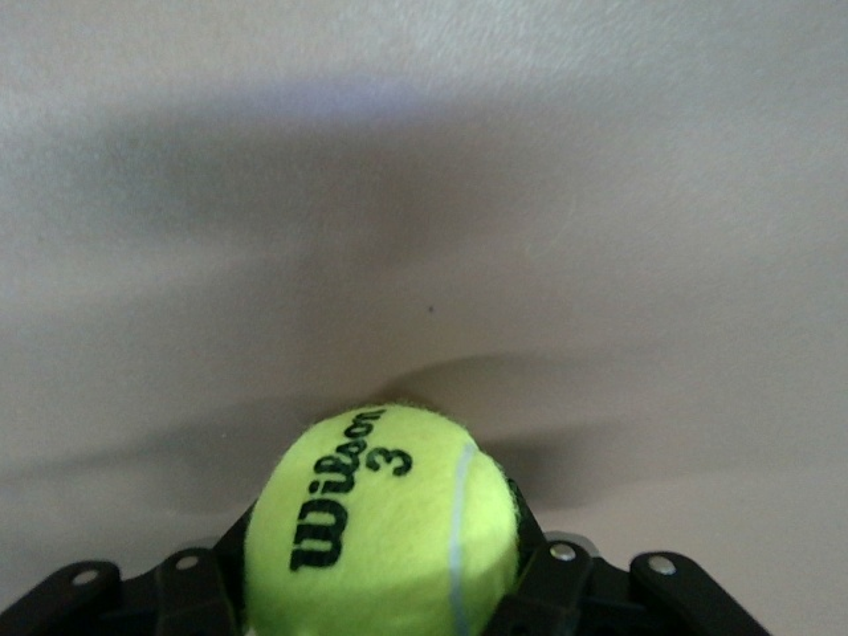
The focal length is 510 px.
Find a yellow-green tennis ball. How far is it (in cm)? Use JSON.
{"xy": [380, 533], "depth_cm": 10.6}
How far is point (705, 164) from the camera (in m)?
0.126
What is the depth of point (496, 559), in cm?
11.0
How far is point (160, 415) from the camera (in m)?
0.154
